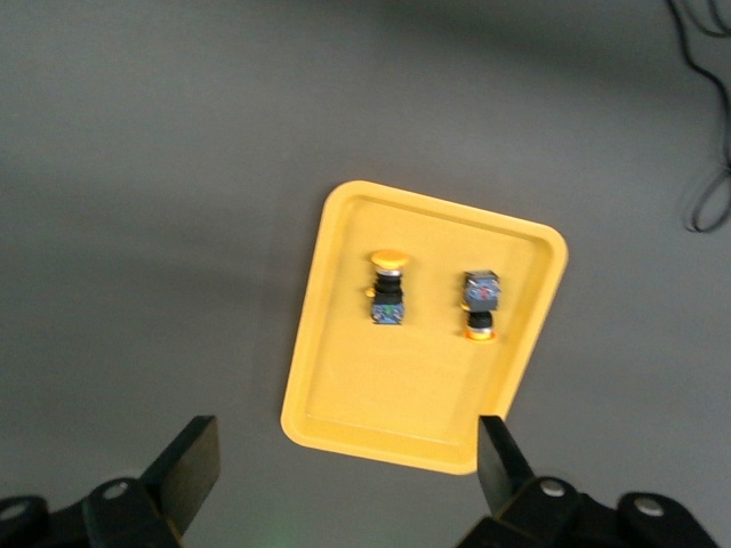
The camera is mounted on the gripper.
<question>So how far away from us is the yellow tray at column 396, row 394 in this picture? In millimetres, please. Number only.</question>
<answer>559</answer>
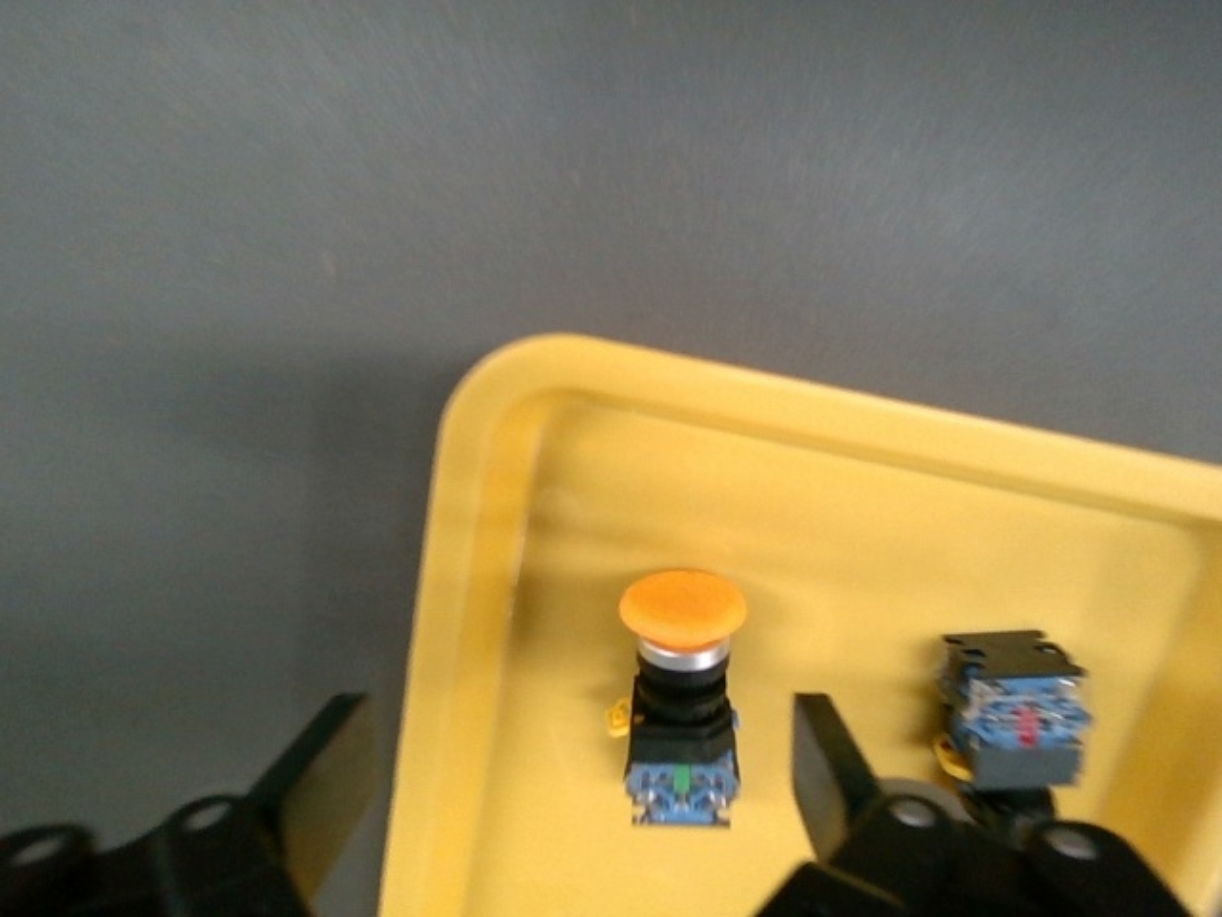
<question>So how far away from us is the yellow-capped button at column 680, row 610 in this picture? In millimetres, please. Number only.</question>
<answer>223</answer>
